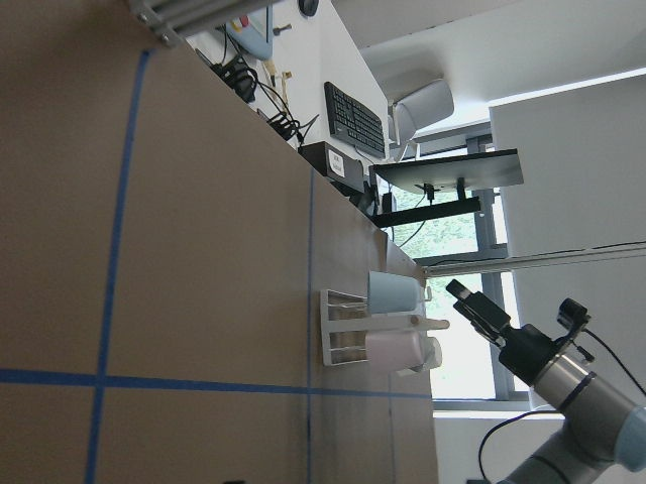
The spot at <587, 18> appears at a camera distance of 214.0 cm.
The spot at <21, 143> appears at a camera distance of 37.9 cm.
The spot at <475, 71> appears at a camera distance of 249.7 cm.
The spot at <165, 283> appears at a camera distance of 50.3 cm.
